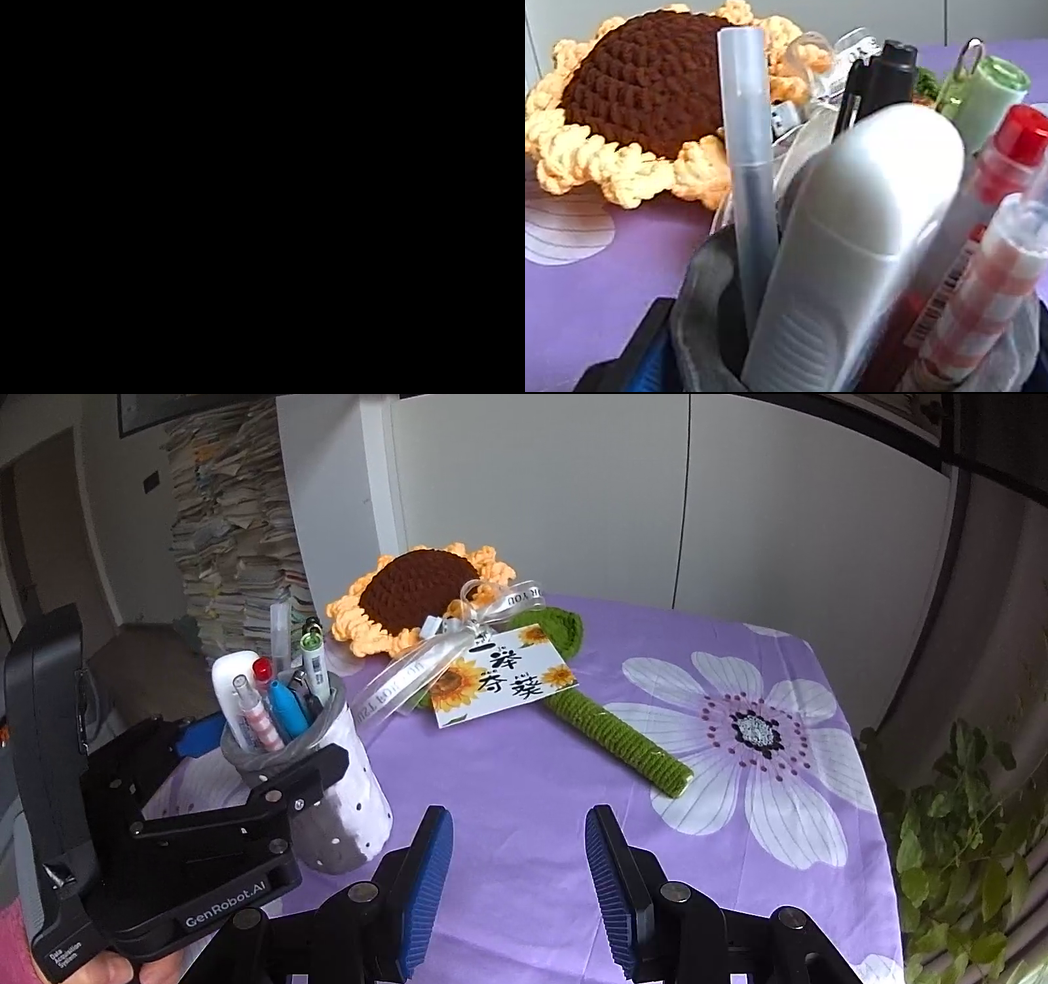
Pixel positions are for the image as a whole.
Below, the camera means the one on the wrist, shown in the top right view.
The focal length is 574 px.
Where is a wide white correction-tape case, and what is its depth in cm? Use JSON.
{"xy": [862, 242], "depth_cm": 6.5}
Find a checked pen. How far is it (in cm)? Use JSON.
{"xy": [995, 291], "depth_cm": 7.3}
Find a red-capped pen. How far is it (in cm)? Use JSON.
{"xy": [1003, 158], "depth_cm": 7.6}
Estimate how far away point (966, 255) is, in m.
0.085
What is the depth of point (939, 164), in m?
0.069
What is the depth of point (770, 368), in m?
0.082
